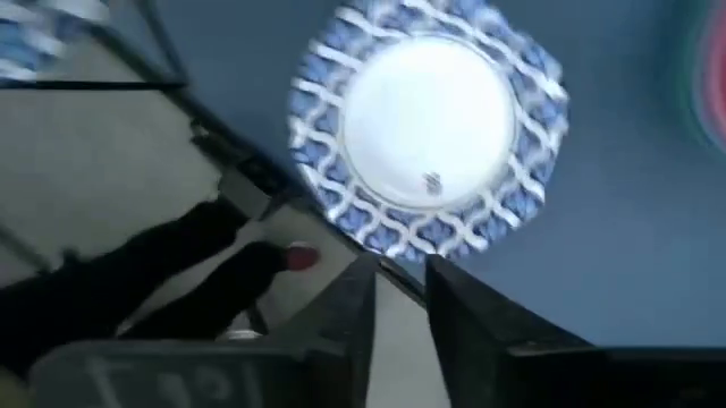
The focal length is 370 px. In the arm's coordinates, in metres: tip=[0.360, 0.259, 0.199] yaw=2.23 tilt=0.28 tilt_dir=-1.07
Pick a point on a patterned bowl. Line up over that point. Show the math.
Patterned bowl: at (412, 143)
Going straight down, the gripper lands at: (448, 159)
Error right in the picture ≈ -0.027 m
Error up in the picture ≈ 0.011 m
Picture right, in the arm's axes = (cos(yaw), sin(yaw)) = (cos(2.23), sin(2.23)) = (-0.612, 0.790)
Picture up, in the arm's axes = (-sin(yaw), cos(yaw)) = (-0.790, -0.612)
Move = error right × picture right + error up × picture up = -0.027 × (-0.612, 0.790) + 0.011 × (-0.790, -0.612) = (0.008, -0.028) m
New position = tip + move = (0.360, 0.259) + (0.008, -0.028) = (0.368, 0.231) m
Length of the move = √(0.008² + (-0.028)²) = 0.029 m
Lined up before moving (within 0.02 m)? 0.029 ≥ 0.02, so no
